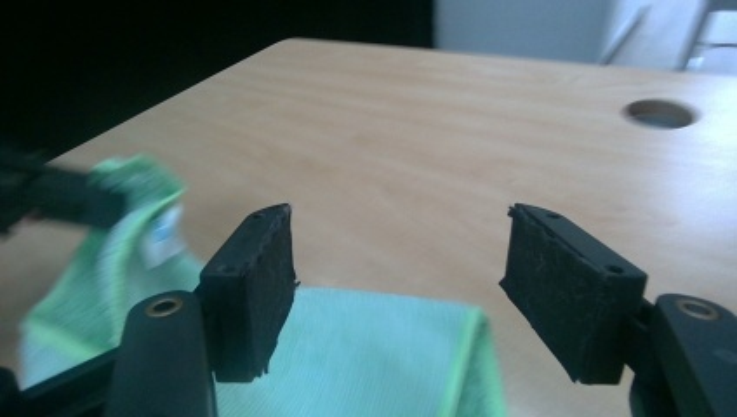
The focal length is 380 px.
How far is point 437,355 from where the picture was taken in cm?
17.9

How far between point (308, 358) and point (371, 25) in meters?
1.35

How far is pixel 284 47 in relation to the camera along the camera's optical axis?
2.018ft

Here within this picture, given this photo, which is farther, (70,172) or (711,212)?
(711,212)

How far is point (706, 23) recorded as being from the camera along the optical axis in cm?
140.6

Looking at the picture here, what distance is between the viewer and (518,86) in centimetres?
38.7

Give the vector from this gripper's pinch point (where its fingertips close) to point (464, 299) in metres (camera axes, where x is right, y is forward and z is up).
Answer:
(0.046, 0.101, -0.045)

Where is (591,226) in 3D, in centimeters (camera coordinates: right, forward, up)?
(14.1, 23.7, -1.2)

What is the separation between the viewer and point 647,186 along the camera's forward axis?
0.834 feet

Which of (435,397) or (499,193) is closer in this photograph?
(435,397)

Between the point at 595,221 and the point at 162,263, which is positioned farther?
the point at 595,221

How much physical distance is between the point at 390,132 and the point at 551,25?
1.52 m

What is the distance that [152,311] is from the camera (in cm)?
6.4

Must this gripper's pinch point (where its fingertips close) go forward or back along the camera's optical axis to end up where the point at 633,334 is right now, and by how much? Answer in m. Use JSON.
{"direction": "back", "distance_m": 0.045}

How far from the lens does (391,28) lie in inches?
56.82

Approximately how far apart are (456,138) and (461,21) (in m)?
1.59

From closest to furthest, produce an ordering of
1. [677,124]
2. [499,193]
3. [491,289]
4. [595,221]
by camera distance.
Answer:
[491,289] → [595,221] → [499,193] → [677,124]

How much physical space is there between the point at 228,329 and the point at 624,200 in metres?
0.27

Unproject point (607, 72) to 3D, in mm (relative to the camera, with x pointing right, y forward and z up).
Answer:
(242, 379, 137)

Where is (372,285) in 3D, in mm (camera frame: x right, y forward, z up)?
(3, 232, -48)

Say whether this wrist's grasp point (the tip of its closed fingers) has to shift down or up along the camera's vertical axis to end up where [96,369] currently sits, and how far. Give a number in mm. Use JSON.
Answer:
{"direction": "down", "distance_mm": 19}

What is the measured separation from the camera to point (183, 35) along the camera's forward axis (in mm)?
793

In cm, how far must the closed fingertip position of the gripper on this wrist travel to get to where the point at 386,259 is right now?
13.5

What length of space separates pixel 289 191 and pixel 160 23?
663 mm

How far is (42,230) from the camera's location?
1.104 feet

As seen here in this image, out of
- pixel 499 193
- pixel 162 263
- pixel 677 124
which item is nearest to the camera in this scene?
pixel 162 263

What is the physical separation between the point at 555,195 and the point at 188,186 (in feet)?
1.02
